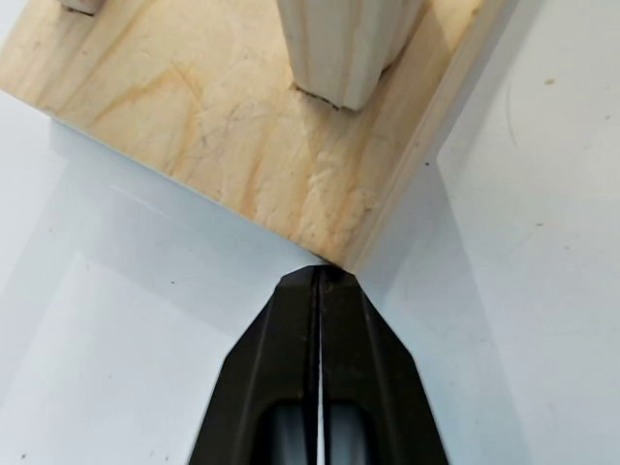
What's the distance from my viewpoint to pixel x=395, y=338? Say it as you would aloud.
six centimetres
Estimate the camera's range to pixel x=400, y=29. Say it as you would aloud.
seven centimetres
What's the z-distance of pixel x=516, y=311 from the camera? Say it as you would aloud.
nine centimetres
